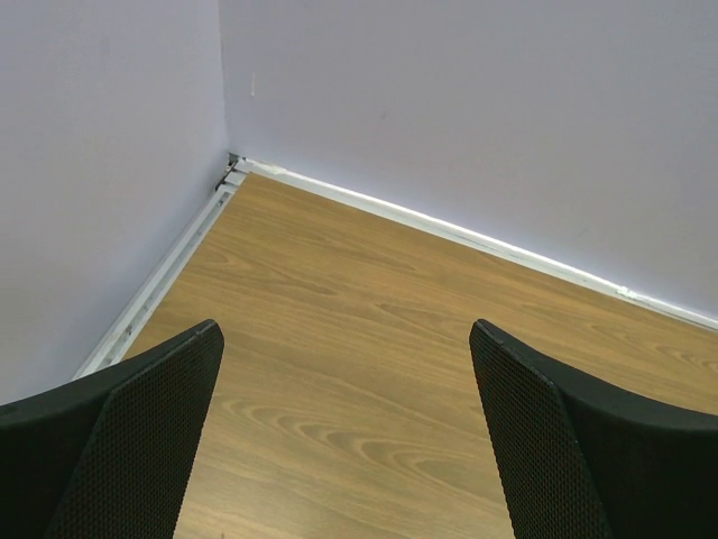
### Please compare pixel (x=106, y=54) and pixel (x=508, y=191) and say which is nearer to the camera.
Pixel (x=106, y=54).

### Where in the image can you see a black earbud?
I can't find the black earbud in this picture.

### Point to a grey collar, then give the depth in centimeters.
I can't find the grey collar in this picture.

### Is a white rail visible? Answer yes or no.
Yes.

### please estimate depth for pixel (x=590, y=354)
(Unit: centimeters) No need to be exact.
55 centimetres.

